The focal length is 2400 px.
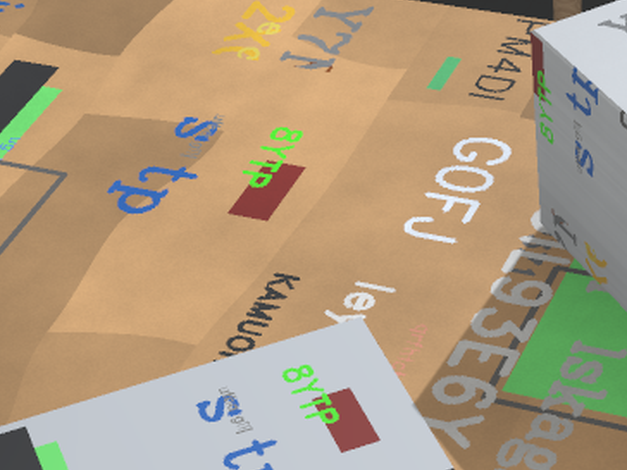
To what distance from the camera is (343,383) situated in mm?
682

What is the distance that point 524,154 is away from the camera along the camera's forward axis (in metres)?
0.762

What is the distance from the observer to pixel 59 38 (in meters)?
0.845

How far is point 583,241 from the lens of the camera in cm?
70.6
